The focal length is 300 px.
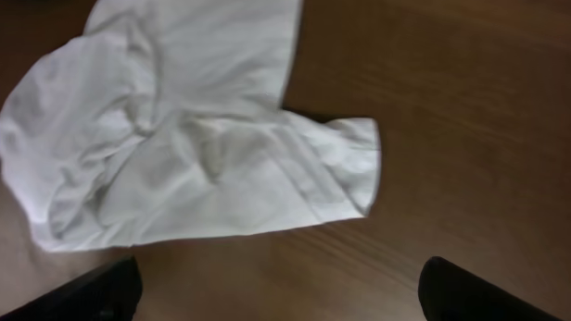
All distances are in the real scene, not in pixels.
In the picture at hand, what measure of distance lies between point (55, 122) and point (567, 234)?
55.4 centimetres

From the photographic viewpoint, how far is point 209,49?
0.358m

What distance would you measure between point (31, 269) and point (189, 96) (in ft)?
1.080

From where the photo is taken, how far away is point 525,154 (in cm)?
29.5

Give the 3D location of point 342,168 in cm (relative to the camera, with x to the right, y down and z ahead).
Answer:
(6.2, 0.9, 32.6)

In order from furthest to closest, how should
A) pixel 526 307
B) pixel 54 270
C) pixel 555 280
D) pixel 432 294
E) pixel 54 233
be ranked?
pixel 54 270 → pixel 54 233 → pixel 555 280 → pixel 432 294 → pixel 526 307

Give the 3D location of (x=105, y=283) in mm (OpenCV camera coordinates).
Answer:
(-46, 32, 76)

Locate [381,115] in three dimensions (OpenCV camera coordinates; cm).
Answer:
(10.2, -4.8, 32.1)

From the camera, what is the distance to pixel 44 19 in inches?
15.90

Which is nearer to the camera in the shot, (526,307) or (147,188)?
(526,307)

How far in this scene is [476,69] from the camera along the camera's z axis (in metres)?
0.305

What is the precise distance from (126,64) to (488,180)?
42.5cm

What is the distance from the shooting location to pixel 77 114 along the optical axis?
0.356 meters

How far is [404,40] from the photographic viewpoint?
1.042ft

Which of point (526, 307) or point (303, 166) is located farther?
point (303, 166)

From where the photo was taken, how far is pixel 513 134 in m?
0.297

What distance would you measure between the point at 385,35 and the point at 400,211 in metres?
0.187

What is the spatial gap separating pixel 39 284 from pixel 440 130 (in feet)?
1.781

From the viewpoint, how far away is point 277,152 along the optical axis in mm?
340

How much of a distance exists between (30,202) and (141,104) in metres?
0.185

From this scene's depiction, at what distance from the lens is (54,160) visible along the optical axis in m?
0.351

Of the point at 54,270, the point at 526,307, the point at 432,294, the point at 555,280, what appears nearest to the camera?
the point at 526,307
